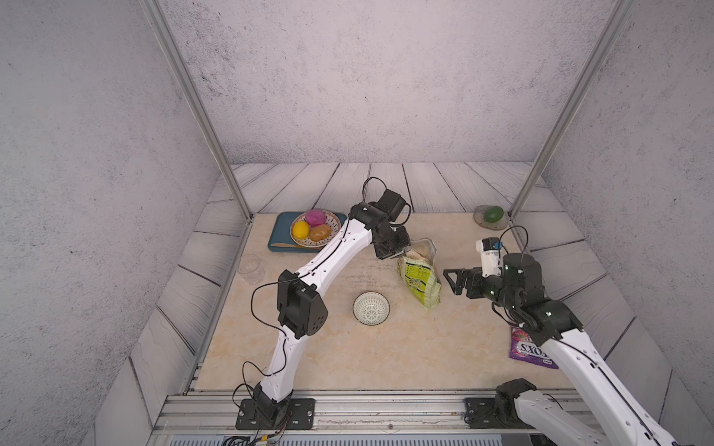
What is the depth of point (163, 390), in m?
0.763
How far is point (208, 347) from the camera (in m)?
0.877
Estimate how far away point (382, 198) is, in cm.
69.9
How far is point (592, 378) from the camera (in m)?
0.439
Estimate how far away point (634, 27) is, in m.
0.703
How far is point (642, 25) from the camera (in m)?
0.684
